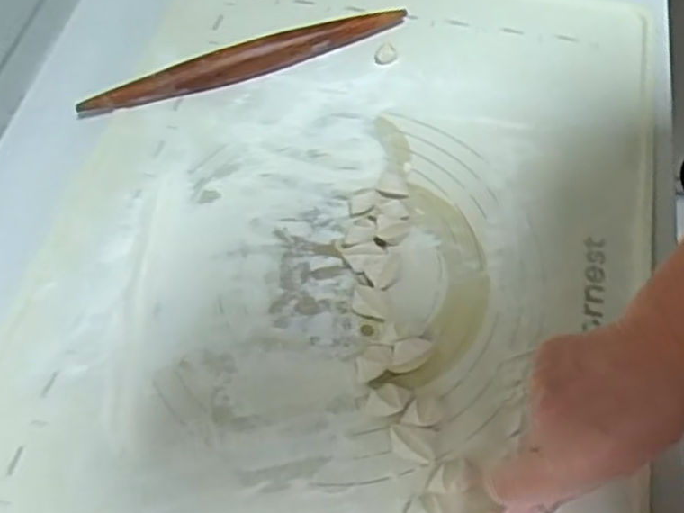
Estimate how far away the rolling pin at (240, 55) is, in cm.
58.9
